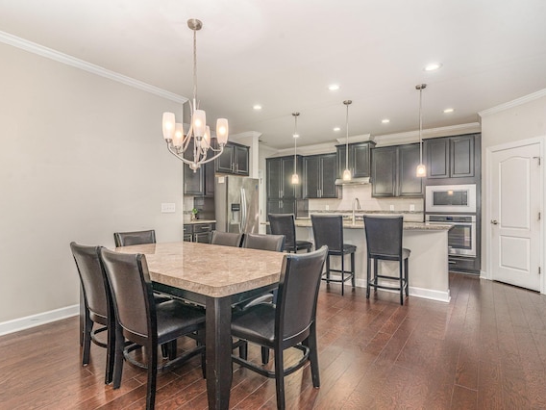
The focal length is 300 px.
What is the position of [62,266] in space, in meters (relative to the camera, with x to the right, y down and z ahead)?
(-2.17, 0.63, 3.05)

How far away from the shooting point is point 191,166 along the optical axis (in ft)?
8.43

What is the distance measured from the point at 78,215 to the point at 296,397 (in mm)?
2783

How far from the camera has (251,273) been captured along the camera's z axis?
1.68m

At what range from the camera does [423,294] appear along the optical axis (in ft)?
12.5

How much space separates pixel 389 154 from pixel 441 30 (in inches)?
141

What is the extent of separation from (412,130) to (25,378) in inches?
259

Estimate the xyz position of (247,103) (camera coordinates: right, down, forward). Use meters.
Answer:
(-0.38, -1.50, 4.44)

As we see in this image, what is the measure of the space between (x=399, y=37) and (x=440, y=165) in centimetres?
339

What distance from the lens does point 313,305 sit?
1851 mm

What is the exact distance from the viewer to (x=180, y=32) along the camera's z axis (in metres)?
2.60

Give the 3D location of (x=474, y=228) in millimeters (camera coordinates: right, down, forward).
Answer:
(3322, 389, 5040)

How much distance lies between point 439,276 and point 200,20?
376 centimetres

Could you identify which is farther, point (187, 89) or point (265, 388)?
point (187, 89)

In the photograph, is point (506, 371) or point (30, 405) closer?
point (30, 405)

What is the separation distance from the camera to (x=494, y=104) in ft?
14.8

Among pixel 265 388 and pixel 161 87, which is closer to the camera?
pixel 265 388

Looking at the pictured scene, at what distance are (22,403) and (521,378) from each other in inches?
124

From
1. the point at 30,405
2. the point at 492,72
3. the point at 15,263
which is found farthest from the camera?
the point at 492,72

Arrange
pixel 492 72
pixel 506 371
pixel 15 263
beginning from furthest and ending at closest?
pixel 492 72, pixel 15 263, pixel 506 371

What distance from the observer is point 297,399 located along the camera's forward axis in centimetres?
181

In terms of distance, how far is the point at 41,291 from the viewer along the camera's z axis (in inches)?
115

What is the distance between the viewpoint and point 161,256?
2.24 metres
